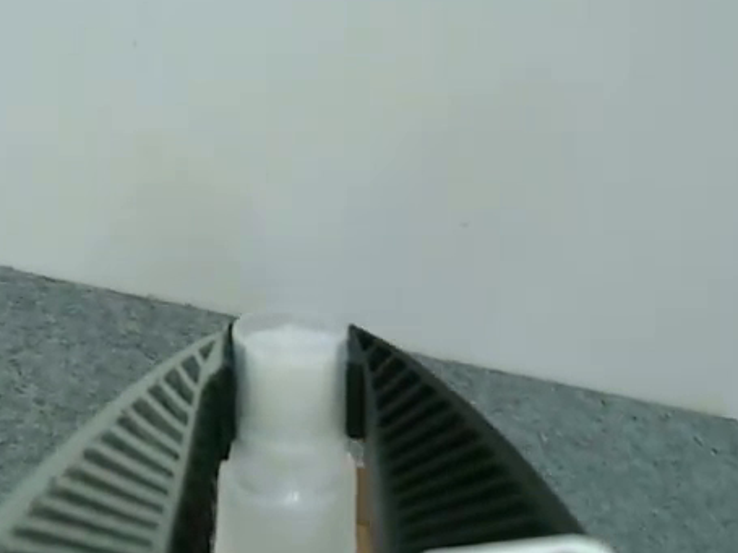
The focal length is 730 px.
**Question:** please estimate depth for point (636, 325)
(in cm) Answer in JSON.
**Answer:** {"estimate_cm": 68.1}

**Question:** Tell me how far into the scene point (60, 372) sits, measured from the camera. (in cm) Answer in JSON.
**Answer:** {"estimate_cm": 48.3}

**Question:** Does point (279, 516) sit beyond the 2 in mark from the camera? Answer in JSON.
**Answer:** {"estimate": true}

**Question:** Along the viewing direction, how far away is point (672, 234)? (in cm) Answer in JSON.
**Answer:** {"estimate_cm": 62.1}

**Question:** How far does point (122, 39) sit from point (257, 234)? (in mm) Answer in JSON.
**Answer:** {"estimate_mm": 172}

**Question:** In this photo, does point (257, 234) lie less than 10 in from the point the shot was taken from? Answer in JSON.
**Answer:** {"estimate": false}

